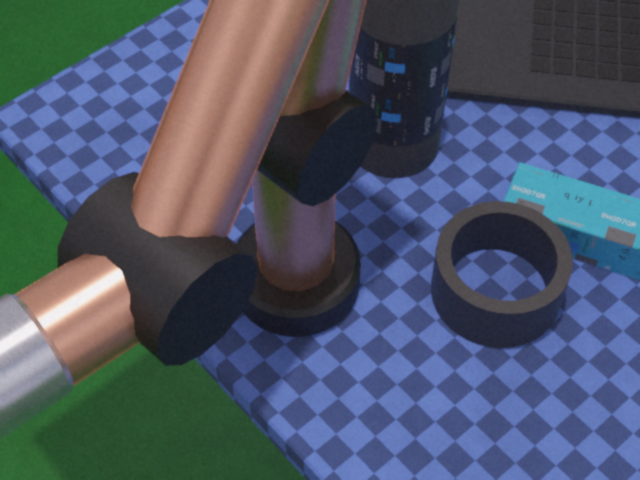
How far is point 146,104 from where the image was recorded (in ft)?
3.13

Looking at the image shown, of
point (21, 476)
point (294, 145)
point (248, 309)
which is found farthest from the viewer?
point (21, 476)

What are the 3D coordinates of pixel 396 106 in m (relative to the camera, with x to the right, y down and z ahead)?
(0.057, -0.099, 0.839)

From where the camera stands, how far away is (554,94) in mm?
945

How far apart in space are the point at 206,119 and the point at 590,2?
1.828ft

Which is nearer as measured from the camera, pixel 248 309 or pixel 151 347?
pixel 151 347

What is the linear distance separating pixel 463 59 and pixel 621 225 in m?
0.22

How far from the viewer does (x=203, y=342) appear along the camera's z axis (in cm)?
60.5

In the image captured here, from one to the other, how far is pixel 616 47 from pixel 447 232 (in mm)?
277

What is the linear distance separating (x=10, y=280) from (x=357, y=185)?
3.384 ft

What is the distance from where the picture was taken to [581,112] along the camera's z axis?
37.39 inches

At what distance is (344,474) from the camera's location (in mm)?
764

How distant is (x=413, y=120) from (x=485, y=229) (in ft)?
0.32

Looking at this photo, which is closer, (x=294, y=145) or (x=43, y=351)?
(x=43, y=351)

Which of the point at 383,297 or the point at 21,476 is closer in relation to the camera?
the point at 383,297

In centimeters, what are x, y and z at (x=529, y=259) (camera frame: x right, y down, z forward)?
(15.9, 1.5, 85.9)

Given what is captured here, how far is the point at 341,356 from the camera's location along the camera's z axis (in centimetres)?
81.6

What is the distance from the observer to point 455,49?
975 mm

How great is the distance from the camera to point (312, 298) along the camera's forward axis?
2.634 ft

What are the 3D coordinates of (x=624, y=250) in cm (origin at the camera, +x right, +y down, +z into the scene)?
(22.4, 0.8, 83.2)

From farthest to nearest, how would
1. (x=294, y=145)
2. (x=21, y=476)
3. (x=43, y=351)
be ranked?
1. (x=21, y=476)
2. (x=294, y=145)
3. (x=43, y=351)

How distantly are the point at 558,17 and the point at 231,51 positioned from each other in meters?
0.52

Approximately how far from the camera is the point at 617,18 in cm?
99.7
